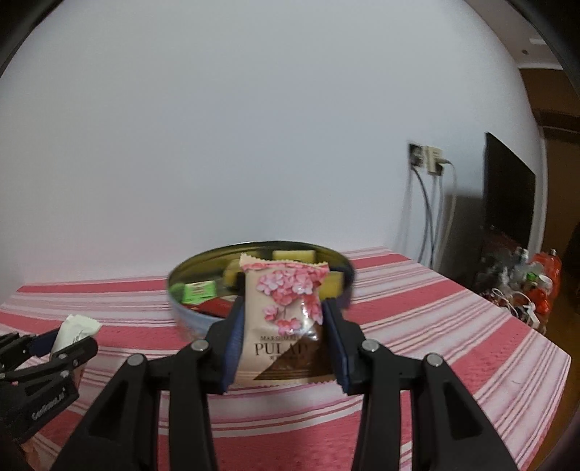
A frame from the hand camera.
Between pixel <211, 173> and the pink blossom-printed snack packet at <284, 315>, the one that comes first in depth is the pink blossom-printed snack packet at <284, 315>.
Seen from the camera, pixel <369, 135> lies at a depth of 18.7 inches.
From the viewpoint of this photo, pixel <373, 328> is 10.1 inches away.
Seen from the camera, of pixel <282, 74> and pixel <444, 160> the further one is pixel <444, 160>.
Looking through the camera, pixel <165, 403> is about 5.9 inches away.
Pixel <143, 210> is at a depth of 16.0 inches.
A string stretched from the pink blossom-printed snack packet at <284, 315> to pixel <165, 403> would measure 6.7 inches.
